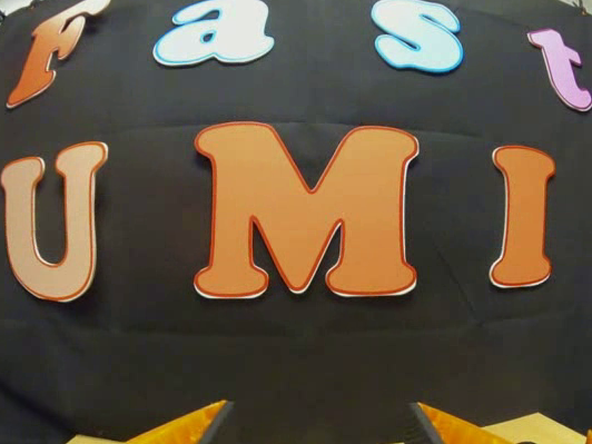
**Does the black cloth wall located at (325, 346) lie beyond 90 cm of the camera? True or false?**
false

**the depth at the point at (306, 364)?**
58.5 cm

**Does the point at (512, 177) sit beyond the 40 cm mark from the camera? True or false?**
true

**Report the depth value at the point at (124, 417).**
58.0 cm

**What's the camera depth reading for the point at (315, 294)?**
58.2 cm

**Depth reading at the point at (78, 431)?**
57.6 cm

